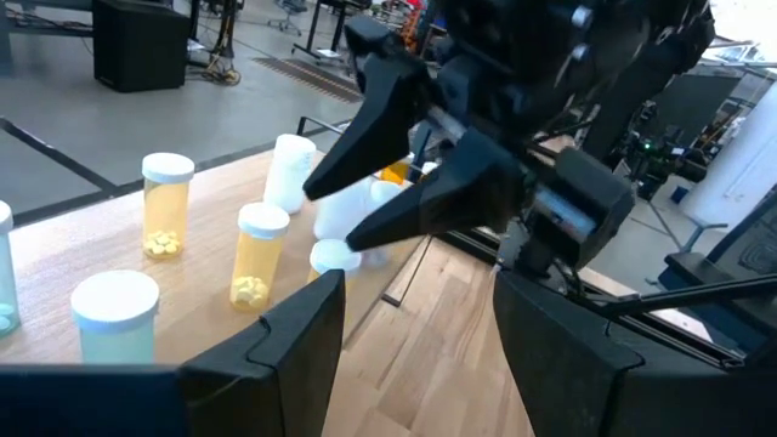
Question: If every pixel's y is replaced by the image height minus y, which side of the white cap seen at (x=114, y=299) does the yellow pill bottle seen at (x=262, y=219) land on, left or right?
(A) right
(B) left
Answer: A

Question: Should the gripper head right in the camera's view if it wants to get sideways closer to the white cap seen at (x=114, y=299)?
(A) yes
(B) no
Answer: B

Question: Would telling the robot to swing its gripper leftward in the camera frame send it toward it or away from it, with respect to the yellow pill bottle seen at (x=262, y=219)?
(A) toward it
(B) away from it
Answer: A

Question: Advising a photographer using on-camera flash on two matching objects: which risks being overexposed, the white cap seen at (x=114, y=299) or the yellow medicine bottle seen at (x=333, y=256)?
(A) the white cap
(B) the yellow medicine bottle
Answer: A

